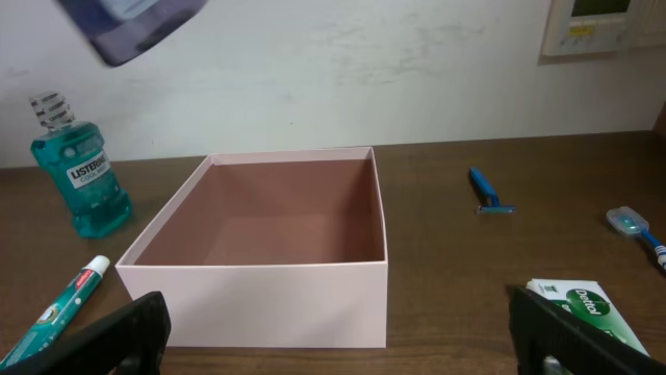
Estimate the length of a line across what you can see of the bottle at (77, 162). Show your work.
Physical size: about 17.7 cm
Endpoints: (39, 95), (115, 228)
Apparent size = sqrt((115 - 39)^2 + (228 - 95)^2) = 153 px
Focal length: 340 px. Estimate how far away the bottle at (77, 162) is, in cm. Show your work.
Distance = focal length * physical size / apparent size = 340 * 17.7 / 153 = 39.3 cm
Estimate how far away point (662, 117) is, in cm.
58.3
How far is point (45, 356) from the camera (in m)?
0.061
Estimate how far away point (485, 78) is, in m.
0.564
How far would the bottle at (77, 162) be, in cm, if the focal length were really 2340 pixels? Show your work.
Distance = focal length * physical size / apparent size = 2340 * 17.7 / 153 = 270.7 cm
